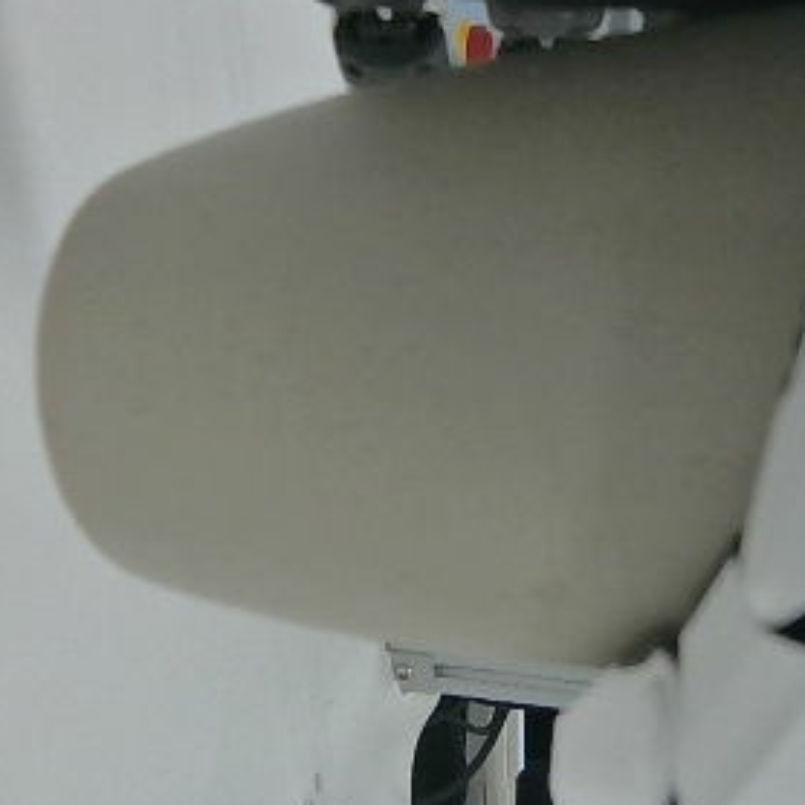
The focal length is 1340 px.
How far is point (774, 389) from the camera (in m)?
0.102
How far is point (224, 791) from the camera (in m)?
0.488
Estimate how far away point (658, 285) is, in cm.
10.6
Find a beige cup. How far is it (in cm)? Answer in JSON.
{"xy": [453, 360], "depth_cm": 11.4}
